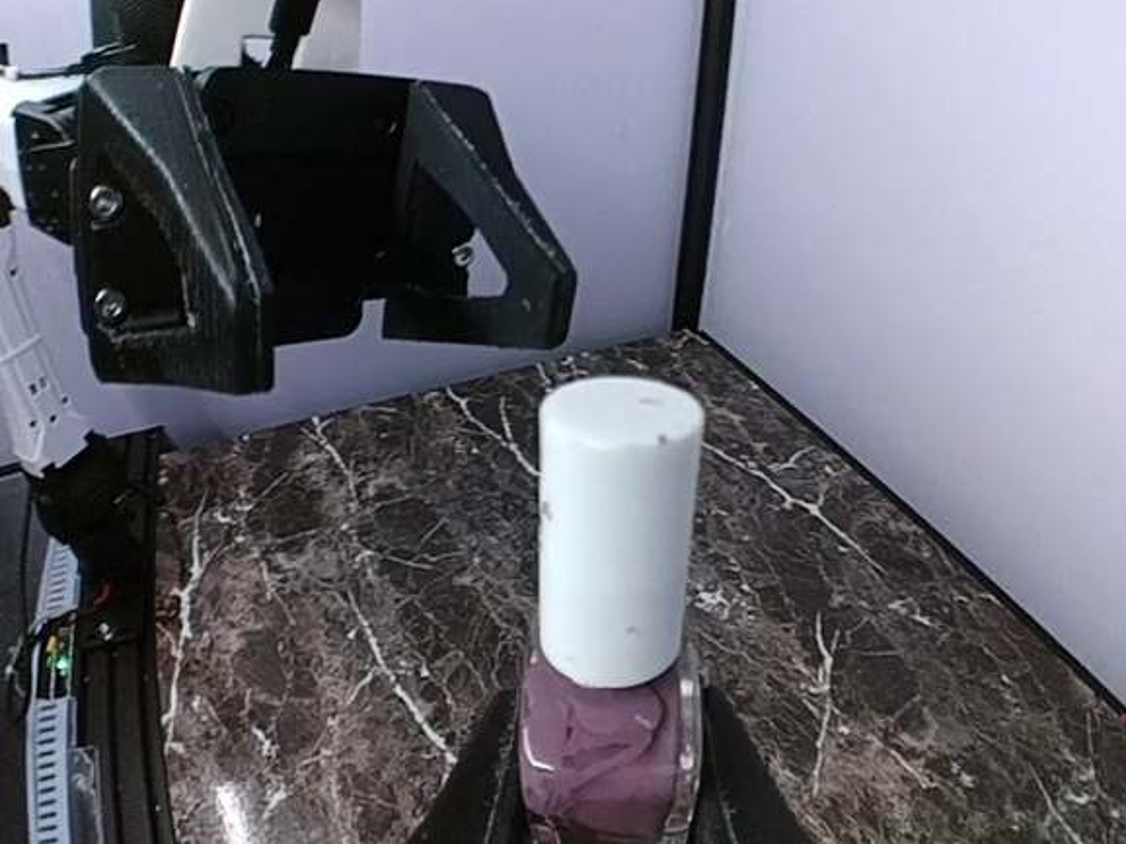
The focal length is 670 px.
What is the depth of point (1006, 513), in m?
0.556
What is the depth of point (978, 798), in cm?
37.5
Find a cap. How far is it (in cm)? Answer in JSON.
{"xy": [620, 435], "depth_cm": 5.8}
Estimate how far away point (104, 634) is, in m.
0.424
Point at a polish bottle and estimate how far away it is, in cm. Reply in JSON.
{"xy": [612, 689], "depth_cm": 6.8}
